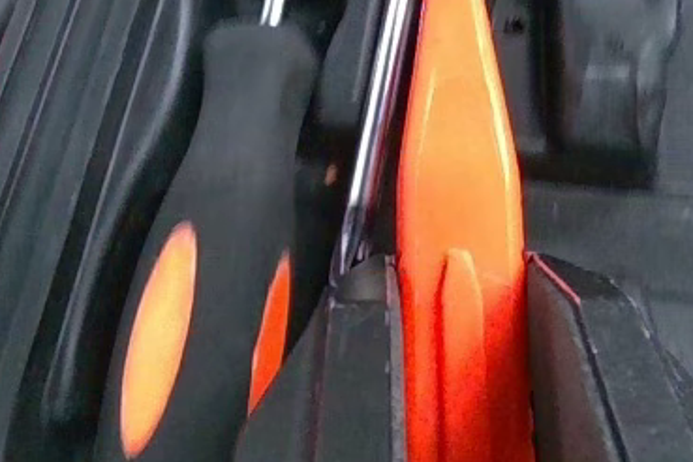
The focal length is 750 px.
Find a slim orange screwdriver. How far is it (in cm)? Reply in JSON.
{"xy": [461, 128], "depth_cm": 9.5}
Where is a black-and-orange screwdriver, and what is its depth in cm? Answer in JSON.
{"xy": [183, 352], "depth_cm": 9.8}
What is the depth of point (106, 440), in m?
0.097
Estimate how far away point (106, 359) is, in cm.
10.6
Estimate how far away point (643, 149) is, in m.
0.113
